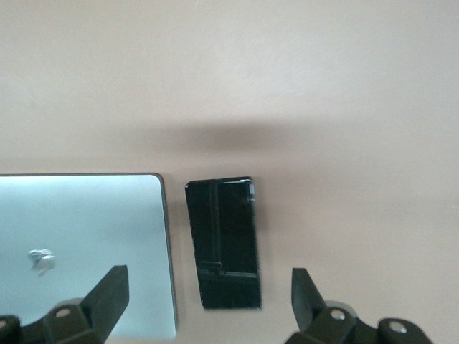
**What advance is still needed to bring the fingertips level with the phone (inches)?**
About 5.4 in.

